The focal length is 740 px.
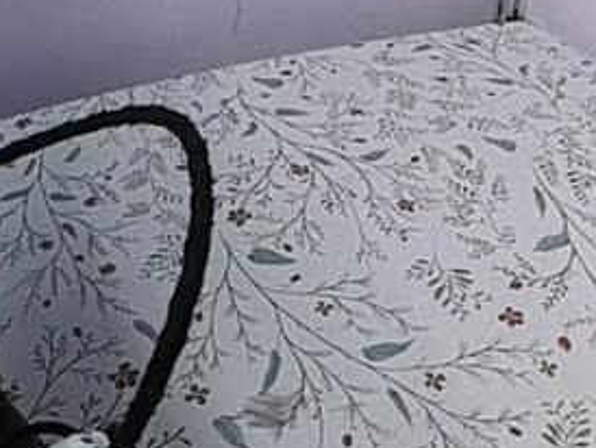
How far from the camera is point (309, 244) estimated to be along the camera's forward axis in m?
0.522

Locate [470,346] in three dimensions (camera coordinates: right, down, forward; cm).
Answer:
(10.9, 7.4, 45.2)

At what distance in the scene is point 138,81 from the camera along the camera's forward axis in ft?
2.545

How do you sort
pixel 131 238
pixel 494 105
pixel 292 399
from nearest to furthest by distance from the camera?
1. pixel 292 399
2. pixel 131 238
3. pixel 494 105

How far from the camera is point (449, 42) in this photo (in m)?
0.790

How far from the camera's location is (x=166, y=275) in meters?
0.494

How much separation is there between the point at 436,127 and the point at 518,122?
0.084 m

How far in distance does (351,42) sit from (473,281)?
1.453 feet

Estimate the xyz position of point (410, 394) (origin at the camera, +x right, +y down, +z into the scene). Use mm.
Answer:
(66, 97, 421)

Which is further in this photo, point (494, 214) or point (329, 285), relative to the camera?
point (494, 214)

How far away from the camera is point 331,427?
1.316 ft

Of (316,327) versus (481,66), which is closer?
(316,327)

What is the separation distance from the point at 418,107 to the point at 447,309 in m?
0.258

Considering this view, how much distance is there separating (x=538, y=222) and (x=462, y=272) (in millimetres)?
92

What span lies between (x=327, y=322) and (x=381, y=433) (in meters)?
0.089

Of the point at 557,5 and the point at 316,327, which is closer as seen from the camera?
the point at 316,327

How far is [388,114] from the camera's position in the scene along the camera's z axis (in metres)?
0.665

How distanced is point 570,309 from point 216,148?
0.310 meters

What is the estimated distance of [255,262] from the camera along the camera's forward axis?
0.506 meters

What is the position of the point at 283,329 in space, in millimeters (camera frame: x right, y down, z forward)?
(-9, 65, 458)

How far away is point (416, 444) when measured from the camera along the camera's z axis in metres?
0.393

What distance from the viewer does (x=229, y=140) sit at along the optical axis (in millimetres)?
627

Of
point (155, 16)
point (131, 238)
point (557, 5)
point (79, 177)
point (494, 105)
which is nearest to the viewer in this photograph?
point (131, 238)
